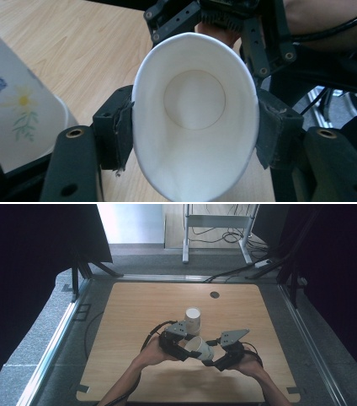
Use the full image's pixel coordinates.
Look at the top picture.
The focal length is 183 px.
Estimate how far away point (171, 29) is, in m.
0.15
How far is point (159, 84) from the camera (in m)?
0.12
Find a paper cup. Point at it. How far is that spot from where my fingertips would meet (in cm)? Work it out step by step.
Where the fingertips would meet: pixel (195, 111), depth ≈ 11.2 cm
Paper cup: pixel (193, 114), depth ≈ 13.8 cm
Forward = object depth - fingertip depth = 13.8 - 11.2 = 2.6 cm
Right of the fingertips ≈ 0.2 cm
Down from the fingertips ≈ 0.3 cm
Total distance = √(forward² + right² + down²) = √(2.6² + 0.2² + 0.3²) = 2.6 cm
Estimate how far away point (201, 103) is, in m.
0.14
